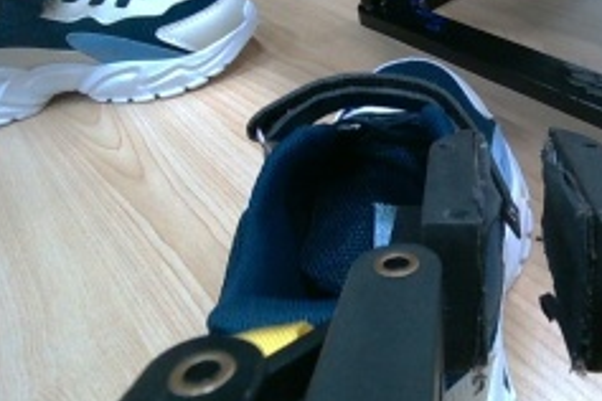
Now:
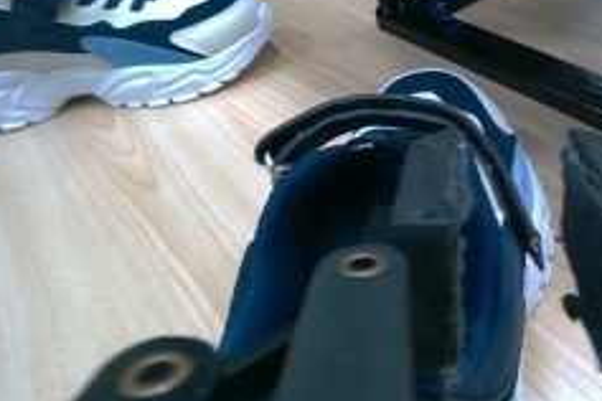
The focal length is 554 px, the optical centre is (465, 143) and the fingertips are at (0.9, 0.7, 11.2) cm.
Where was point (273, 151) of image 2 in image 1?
[264, 127]
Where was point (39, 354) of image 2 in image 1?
[32, 337]
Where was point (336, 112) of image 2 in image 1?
[324, 90]
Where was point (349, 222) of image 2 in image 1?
[338, 199]
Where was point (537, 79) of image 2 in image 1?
[515, 70]
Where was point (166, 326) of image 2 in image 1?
[158, 308]
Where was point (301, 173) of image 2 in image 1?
[291, 150]
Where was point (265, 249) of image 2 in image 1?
[256, 224]
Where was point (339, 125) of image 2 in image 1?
[327, 103]
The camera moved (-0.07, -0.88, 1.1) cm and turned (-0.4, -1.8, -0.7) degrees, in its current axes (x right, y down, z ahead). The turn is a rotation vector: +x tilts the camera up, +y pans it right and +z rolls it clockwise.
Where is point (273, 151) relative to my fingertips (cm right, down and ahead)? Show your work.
Match in image 1: (264, 127)
Lens distortion: small
Corrected for the turn = (264, 127) rotated by (0.4, 1.8, 0.7) degrees = (284, 121)
Shift in y = 121 − 151 = -30 px
Pixels from centre = 121 − 143 = -22 px
Depth = (focal length × move down − pixels from centre × move ahead) ÷ shift = (554 × (-0.88) − (-22) × 1.1) ÷ (-30) = (-487.52 − (-24.2)) ÷ (-30) = -463.32 ÷ (-30) = 15.4 cm
Right of the camera = (x − centre x) × depth ÷ focal length = (273 − 465) × 15.4 ÷ 554 = -5.3 cm
Down from the camera = (y − centre y) × depth ÷ focal length = (151 − 143) × 15.4 ÷ 554 = 0.2 cm
Offset = (right, down, depth) − fingertips = (-5.3, 0.2, 15.4) − (0.9, 0.7, 11.2) = (-6.2, -0.5, 4.2) cm
Between the fingers? no
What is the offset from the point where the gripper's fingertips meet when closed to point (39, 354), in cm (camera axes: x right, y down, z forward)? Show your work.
Match in image 1: (32, 337)
Lens distortion: small
Corrected for the turn = (32, 337) rotated by (0.4, 1.8, 0.7) degrees = (58, 323)
Shift in y = 323 − 354 = -31 px
Pixels from centre = 323 − 143 = 180 px
Depth = (focal length × move down − pixels from centre × move ahead) ÷ shift = (554 × (-0.88) − 180 × 1.1) ÷ (-31) = (-487.52 − 198) ÷ (-31) = -685.52 ÷ (-31) = 22.1 cm
Right of the camera ≈ -17.2 cm
Down from the camera ≈ 8.5 cm
Offset = (right, down, depth) − fingertips = (-17.2, 8.5, 22.1) − (0.9, 0.7, 11.2) = (-18.1, 7.8, 10.9) cm
Between the fingers? no
